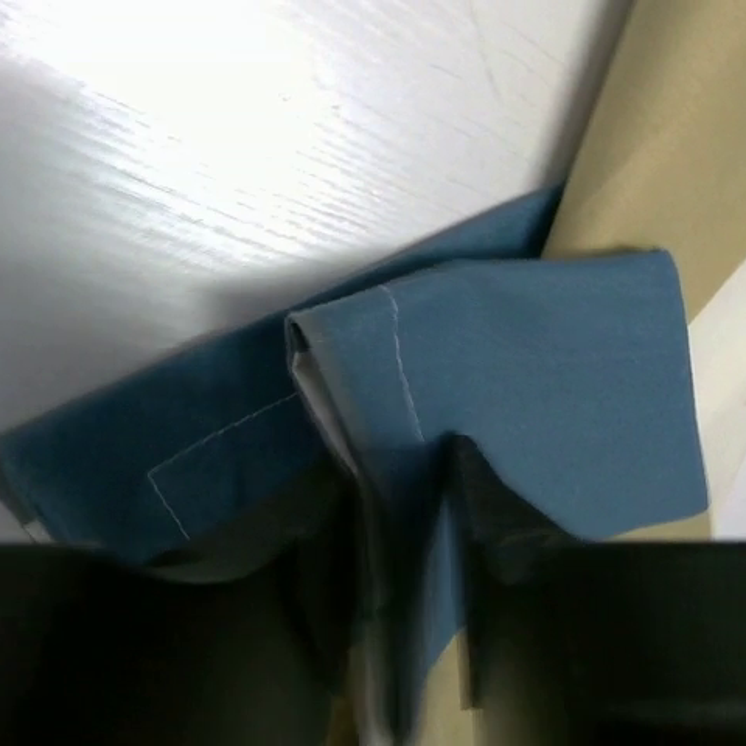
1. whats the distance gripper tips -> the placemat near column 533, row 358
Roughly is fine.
0.04m.
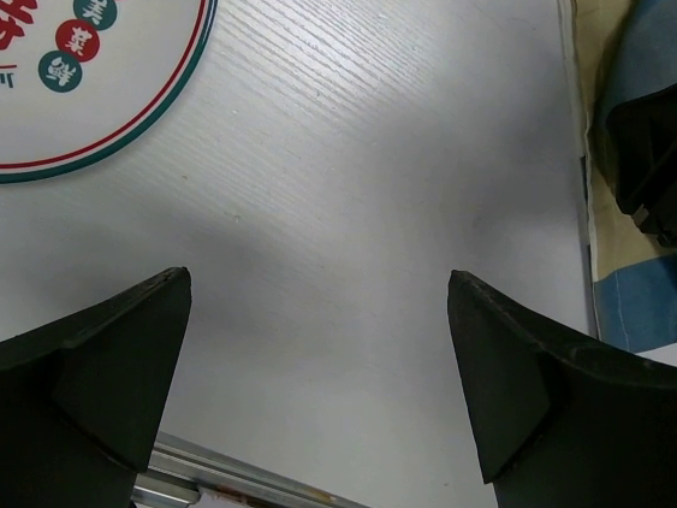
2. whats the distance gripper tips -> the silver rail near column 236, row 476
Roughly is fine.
0.21m.
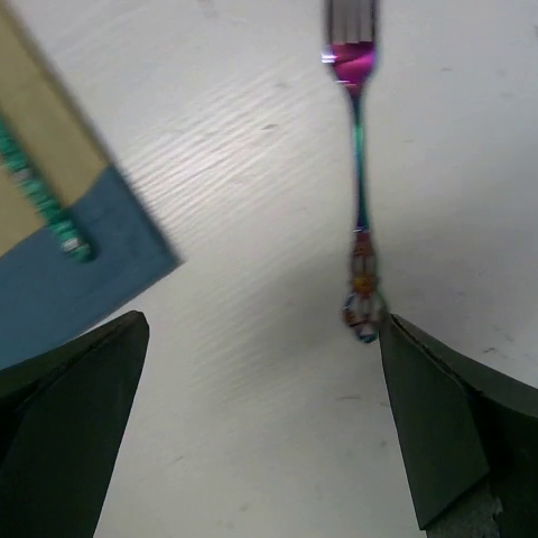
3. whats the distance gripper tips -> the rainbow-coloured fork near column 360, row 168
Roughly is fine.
0.12m.
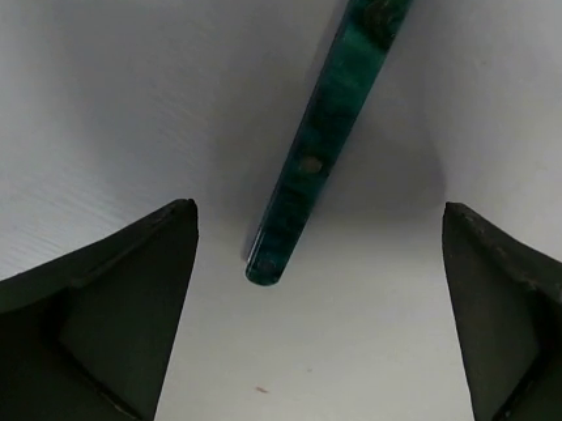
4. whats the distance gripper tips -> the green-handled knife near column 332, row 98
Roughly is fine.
0.04m.
